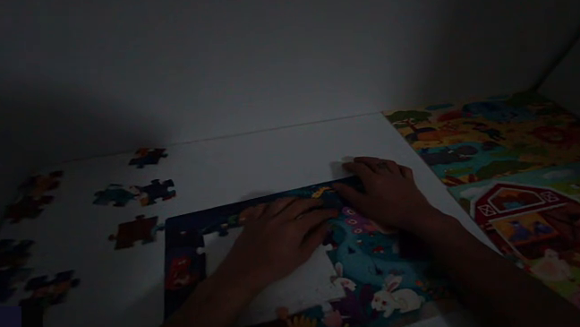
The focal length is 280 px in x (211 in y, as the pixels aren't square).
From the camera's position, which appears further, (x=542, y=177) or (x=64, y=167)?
(x=64, y=167)

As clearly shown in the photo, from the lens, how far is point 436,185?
0.36 meters

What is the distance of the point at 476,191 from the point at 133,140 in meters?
0.55

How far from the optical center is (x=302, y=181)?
400 millimetres

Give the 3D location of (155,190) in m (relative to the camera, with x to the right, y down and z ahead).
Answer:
(-0.190, 0.053, 0.424)

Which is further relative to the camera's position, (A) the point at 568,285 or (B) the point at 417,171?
(B) the point at 417,171

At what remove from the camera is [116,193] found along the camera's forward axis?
43.1cm

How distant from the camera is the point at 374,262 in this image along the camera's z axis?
0.963ft

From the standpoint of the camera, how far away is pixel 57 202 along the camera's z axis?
1.430 feet

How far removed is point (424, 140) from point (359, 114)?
13.6 centimetres

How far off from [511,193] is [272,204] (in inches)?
12.35

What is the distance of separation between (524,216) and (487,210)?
44 mm

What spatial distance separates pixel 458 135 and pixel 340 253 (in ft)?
1.06

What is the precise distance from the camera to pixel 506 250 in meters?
0.28

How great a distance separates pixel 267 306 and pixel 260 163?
256mm

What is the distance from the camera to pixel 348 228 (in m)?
0.33

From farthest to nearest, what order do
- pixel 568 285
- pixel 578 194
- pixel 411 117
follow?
pixel 411 117, pixel 578 194, pixel 568 285

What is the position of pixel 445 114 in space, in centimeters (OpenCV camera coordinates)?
(28.4, -11.9, 48.4)

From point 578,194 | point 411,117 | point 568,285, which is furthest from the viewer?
point 411,117

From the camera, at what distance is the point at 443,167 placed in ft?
1.27

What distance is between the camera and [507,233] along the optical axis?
0.974 ft

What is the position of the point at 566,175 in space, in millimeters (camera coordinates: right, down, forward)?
(390, 21, 350)
